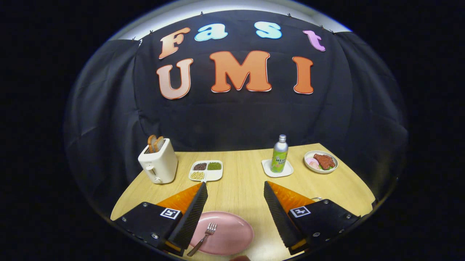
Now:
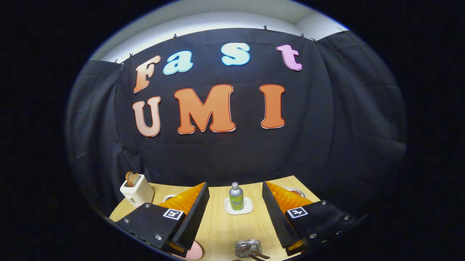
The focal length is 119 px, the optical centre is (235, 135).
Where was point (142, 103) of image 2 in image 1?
[169, 66]
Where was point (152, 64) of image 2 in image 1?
[180, 34]
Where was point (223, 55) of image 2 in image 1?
[257, 29]
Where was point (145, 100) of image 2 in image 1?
[173, 64]
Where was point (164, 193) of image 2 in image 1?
[190, 162]
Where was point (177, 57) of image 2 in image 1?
[209, 28]
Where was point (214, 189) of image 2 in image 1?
[246, 152]
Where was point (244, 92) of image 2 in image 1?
[279, 59]
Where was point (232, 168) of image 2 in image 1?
[264, 130]
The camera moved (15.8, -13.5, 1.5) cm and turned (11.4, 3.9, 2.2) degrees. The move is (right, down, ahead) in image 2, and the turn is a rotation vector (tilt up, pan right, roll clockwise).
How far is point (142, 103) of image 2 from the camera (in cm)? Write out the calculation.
Match in image 1: (169, 66)
Lens distortion: too large to triangulate
Depth by eye ≈ 63.4 cm
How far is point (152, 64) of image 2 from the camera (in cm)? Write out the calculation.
Match in image 1: (180, 34)
Lens distortion: too large to triangulate
Depth by eye ≈ 57.2 cm
